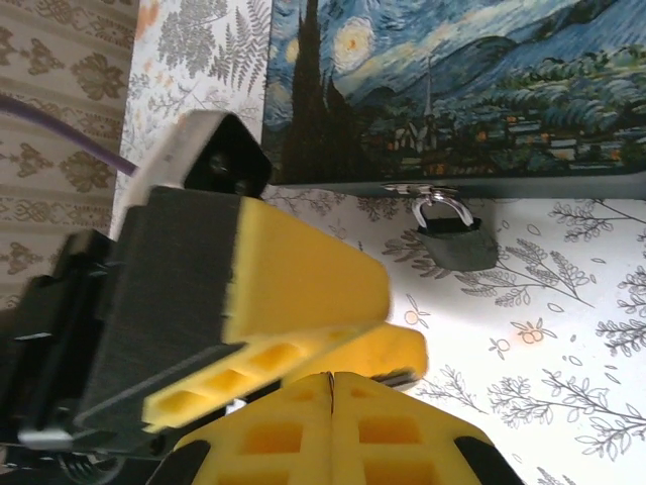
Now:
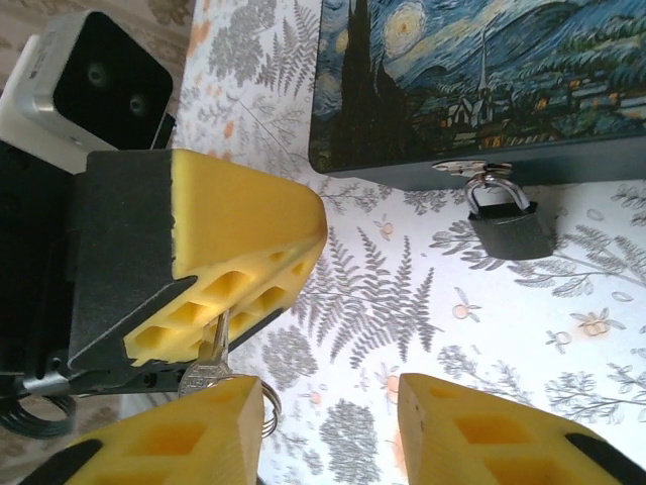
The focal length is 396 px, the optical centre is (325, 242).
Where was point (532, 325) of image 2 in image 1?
[476, 332]
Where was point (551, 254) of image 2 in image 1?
[494, 265]
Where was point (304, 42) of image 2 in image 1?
[257, 36]
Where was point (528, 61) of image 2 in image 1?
[469, 92]
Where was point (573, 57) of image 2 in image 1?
[510, 93]
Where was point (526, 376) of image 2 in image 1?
[469, 380]
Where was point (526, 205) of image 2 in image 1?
[470, 222]
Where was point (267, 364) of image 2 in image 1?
hidden
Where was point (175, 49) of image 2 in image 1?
[121, 30]
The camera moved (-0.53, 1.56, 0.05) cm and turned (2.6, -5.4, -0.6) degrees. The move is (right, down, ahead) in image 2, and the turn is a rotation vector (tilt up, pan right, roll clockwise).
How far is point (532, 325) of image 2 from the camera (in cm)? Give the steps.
In image 1: (476, 332)
Lens distortion: small
Without the rotation = (476, 332) rotated by (-2.6, 5.4, 0.6) degrees = (521, 357)
Disparity in y = 357 − 325 = 32 px
Pixels from centre = 357 − 242 = 115 px
Depth = (focal length × move down − pixels from centre × move ahead) ÷ disparity = (396 × 1.56 − 115 × 0.05) ÷ 32 = (617.76 − 5.75) ÷ 32 = 612.01 ÷ 32 = 19.1 cm
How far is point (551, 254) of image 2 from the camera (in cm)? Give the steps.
In image 1: (494, 265)
Lens distortion: small
Without the rotation = (494, 265) rotated by (-2.6, 5.4, 0.6) degrees = (541, 287)
Disparity in y = 287 − 254 = 33 px
Pixels from centre = 287 − 242 = 45 px
Depth = (focal length × move down − pixels from centre × move ahead) ÷ disparity = (396 × 1.56 − 45 × 0.05) ÷ 33 = (617.76 − 2.25) ÷ 33 = 615.51 ÷ 33 = 18.7 cm
